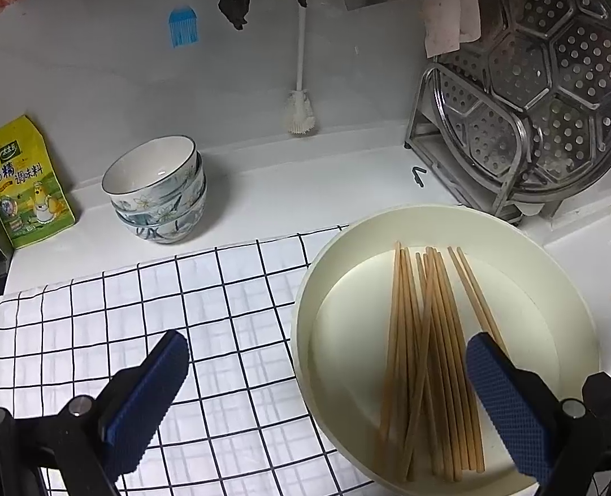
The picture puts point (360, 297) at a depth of 33.0 cm.
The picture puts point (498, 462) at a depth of 21.8 cm.
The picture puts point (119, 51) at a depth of 31.5 cm.
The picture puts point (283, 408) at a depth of 28.4 cm.
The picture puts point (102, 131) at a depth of 38.0 cm.
